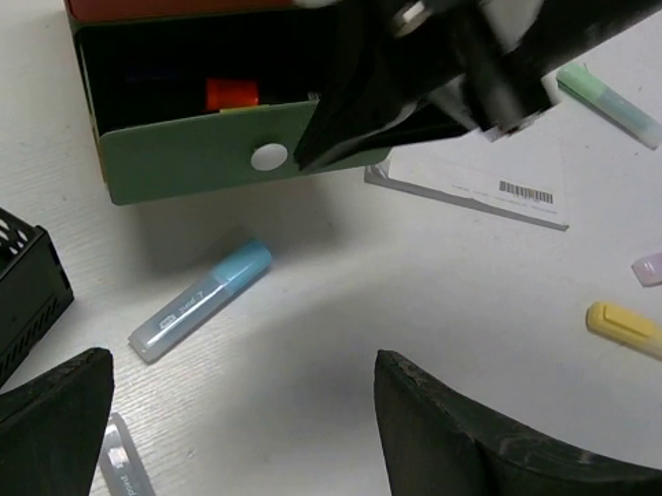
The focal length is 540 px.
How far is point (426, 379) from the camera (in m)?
0.117
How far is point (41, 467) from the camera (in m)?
0.102
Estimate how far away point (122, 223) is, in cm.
40.4
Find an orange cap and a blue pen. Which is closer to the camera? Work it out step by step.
Orange cap: pixel (225, 94), depth ≈ 34.0 cm
Blue pen: pixel (247, 263), depth ≈ 38.8 cm
Comparison: 34.0 < 38.8
Closer: orange cap
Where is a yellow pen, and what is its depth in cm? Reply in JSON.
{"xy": [610, 320], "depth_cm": 41.6}
